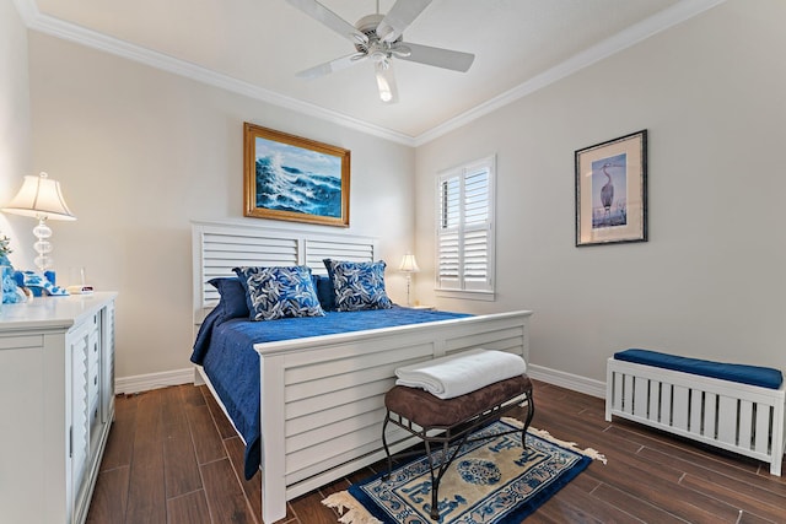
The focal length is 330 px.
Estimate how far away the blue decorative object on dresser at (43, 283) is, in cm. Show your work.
Edge pixels: (14, 278), (69, 293)
Physical size ≈ 31.2 cm
Apparent size = √((69 - 14)² + (293 - 278)²) = 57 px
Distance = focal length × physical size / apparent size = 330 × 31.2 / 57 = 180.6 cm
